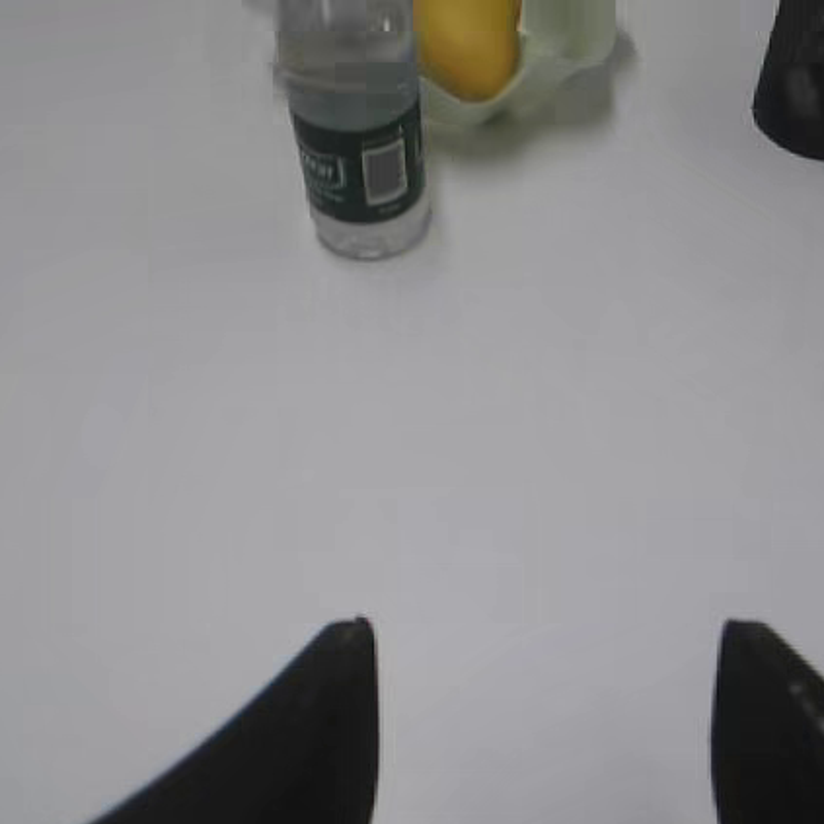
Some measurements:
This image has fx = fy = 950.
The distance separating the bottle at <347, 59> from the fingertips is 325 mm.
